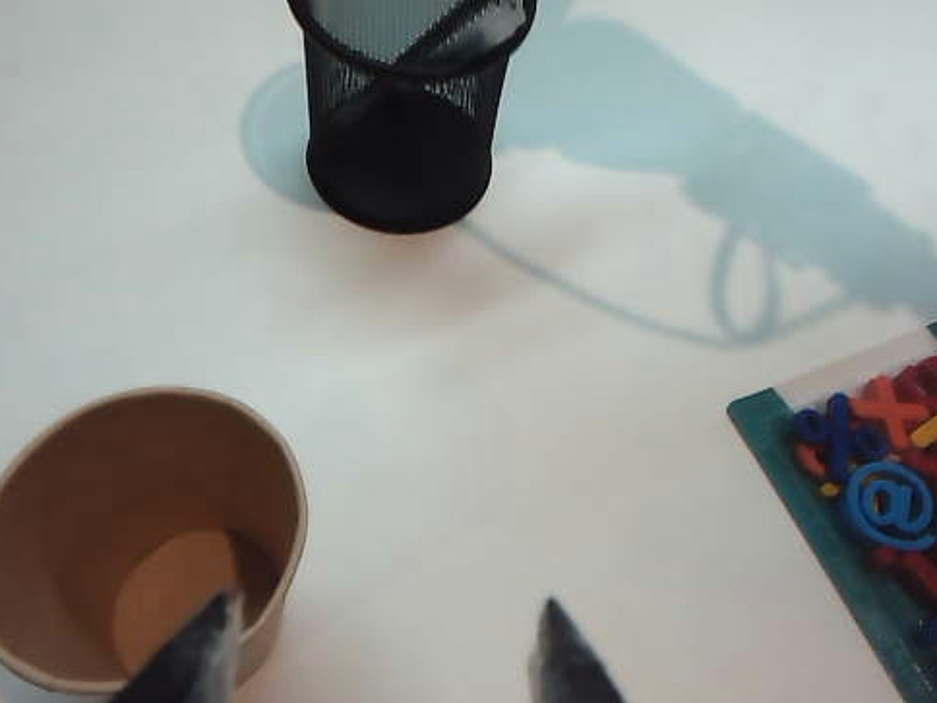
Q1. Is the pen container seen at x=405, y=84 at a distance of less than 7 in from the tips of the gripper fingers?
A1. nope

